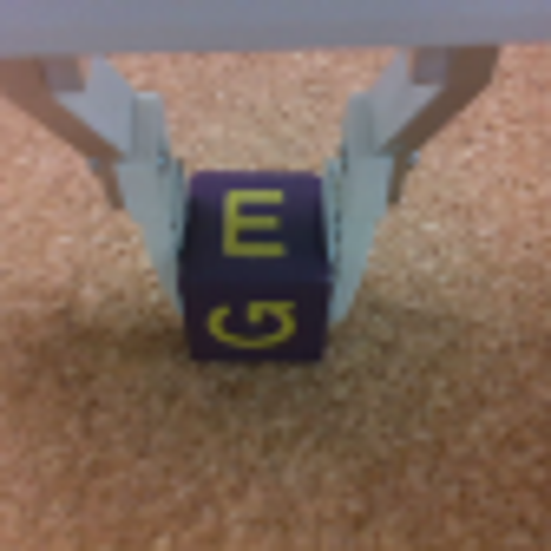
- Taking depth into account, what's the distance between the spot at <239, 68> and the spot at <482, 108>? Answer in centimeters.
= 9.6
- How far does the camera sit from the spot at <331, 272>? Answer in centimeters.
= 17.5
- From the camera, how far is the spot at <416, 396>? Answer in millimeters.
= 177
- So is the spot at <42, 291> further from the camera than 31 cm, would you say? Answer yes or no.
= No
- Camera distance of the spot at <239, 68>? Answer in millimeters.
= 276
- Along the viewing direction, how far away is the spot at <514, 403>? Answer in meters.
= 0.176
